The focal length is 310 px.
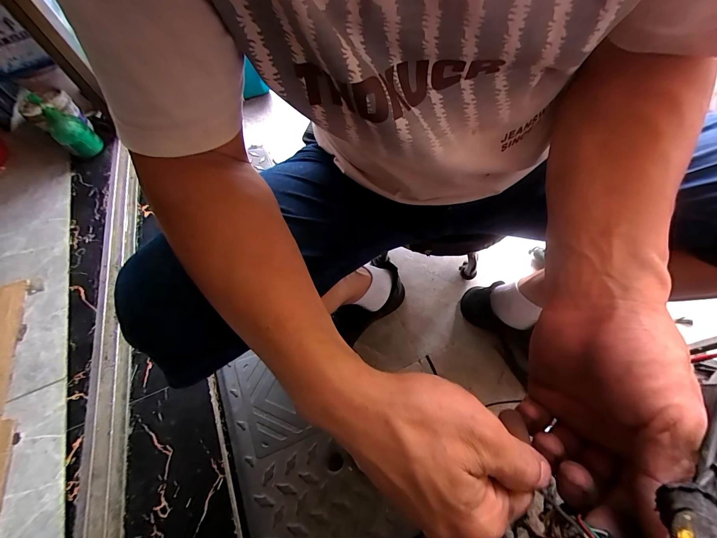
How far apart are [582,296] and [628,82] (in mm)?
176

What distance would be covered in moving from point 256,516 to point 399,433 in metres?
0.485

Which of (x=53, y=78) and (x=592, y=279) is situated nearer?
(x=592, y=279)

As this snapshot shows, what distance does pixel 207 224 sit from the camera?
223mm

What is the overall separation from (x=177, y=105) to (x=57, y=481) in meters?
0.686

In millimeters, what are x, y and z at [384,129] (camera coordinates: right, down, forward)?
(22, -116, 257)

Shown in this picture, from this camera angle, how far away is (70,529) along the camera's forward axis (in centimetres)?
49.3

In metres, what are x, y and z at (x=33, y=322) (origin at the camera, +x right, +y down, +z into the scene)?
(-0.677, 0.111, 0.644)

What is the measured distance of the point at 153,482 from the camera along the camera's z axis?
0.514 meters

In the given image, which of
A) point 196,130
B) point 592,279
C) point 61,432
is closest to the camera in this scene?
point 592,279

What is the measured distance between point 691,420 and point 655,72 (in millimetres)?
245

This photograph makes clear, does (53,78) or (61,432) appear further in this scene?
(53,78)

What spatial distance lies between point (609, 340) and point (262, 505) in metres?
0.550

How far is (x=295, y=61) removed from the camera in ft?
0.774

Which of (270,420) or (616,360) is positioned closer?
(616,360)

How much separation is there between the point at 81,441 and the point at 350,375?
66.3cm

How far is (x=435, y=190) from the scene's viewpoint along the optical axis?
343mm

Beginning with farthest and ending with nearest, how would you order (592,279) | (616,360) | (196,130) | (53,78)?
(53,78) → (196,130) → (592,279) → (616,360)

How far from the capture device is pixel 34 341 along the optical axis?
24.94 inches

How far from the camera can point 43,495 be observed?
519 millimetres

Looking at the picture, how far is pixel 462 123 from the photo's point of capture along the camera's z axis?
29.4 centimetres

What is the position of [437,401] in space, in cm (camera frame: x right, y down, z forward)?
(4.3, 7.1, 16.7)

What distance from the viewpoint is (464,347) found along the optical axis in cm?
65.2
